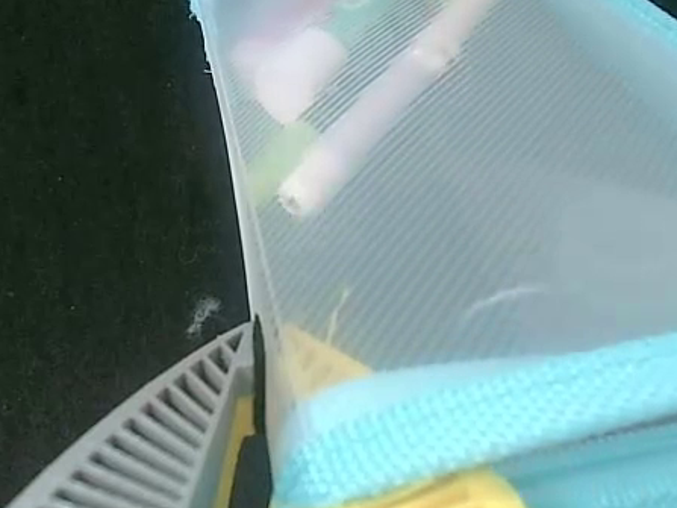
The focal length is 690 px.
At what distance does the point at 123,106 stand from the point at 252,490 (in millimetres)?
151

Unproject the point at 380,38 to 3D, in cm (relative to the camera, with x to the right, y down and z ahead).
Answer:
(1.5, -7.6, 24.4)

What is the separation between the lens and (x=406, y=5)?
249 mm

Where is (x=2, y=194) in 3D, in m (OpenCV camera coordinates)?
(-0.125, -0.022, 0.256)

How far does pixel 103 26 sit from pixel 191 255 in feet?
0.300

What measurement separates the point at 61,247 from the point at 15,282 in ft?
0.069

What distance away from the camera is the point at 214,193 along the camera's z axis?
25.8 centimetres

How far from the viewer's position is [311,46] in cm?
24.4

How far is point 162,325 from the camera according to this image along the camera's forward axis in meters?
0.258

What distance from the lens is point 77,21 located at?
0.257m

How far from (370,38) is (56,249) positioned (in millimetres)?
139

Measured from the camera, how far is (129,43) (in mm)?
257

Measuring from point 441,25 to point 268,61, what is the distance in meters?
0.063

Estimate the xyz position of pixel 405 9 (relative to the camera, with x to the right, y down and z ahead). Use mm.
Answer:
(24, -88, 248)

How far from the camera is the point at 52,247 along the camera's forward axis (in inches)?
10.09

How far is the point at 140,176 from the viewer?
0.257 m

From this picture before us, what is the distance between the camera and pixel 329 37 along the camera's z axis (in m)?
0.246

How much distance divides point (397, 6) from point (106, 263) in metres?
0.142
